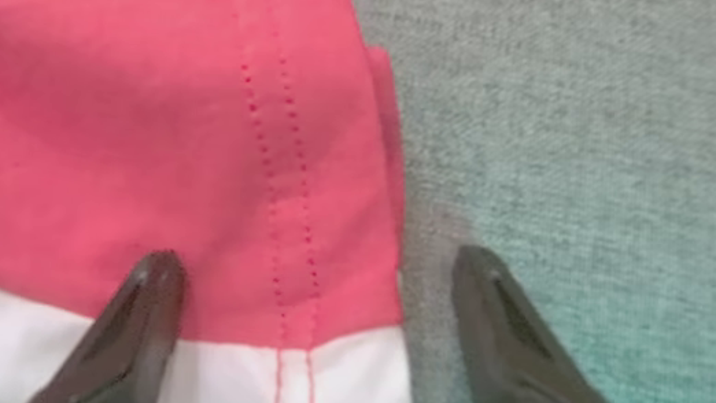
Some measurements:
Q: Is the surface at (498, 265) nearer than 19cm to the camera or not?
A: yes
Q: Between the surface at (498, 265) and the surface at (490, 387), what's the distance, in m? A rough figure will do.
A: 0.02m
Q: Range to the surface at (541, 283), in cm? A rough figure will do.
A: 10cm
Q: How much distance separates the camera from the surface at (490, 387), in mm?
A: 85mm
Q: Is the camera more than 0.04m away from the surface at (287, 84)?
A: yes
